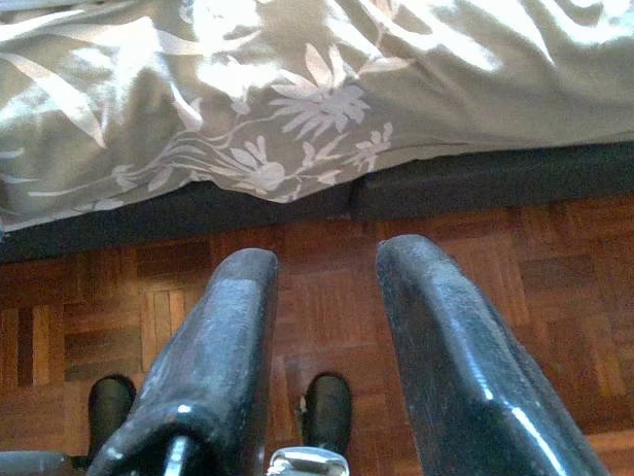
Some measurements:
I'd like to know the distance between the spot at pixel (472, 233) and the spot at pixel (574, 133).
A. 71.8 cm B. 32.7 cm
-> B
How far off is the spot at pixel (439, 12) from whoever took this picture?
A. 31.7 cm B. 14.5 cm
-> A
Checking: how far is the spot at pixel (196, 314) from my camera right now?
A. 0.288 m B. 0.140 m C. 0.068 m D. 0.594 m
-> C
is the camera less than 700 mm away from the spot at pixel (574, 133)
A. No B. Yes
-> B
